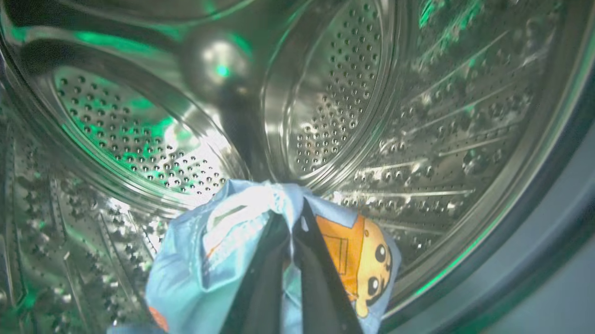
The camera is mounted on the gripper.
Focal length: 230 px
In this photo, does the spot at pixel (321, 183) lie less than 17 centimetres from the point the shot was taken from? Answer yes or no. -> No.
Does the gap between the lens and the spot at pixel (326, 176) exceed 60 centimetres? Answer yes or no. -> No.
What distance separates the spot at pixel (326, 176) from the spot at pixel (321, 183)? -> ~0.012 metres.
